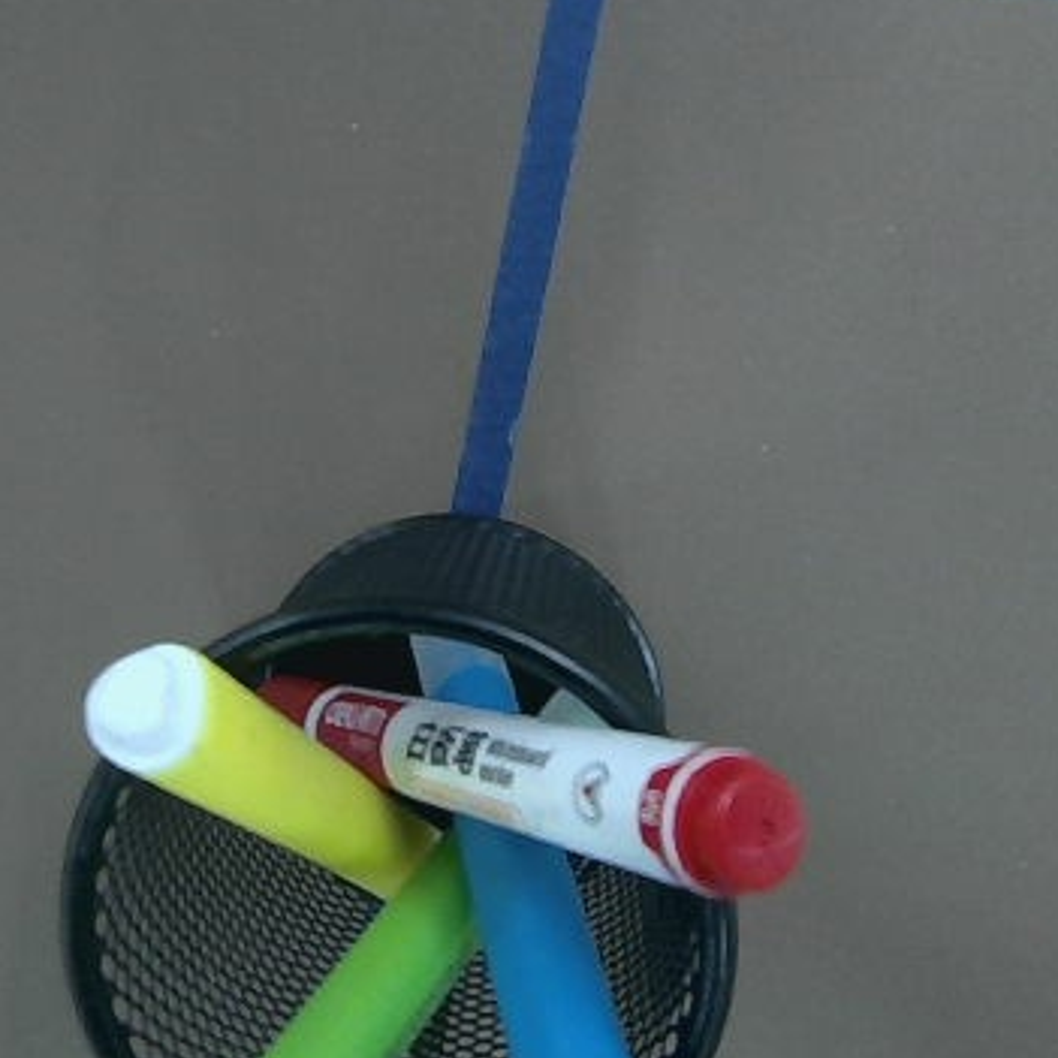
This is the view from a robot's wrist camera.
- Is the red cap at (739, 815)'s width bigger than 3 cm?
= nope
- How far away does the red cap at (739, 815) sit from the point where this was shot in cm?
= 14.4
